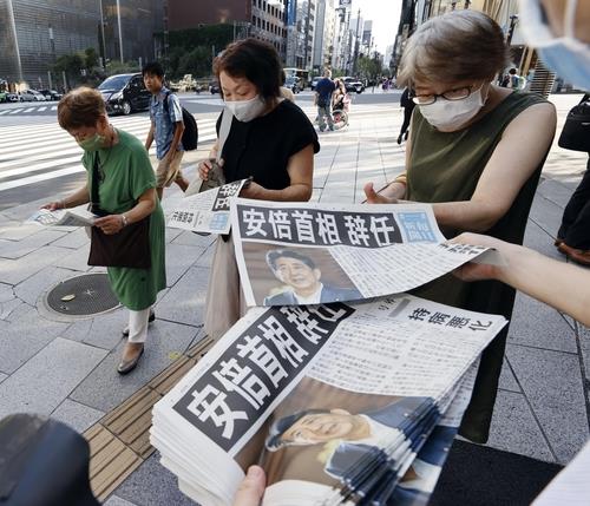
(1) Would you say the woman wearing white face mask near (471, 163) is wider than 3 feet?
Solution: no
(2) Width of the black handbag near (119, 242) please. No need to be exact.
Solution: roughly 1 foot
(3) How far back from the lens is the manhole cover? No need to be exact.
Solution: roughly 12 feet
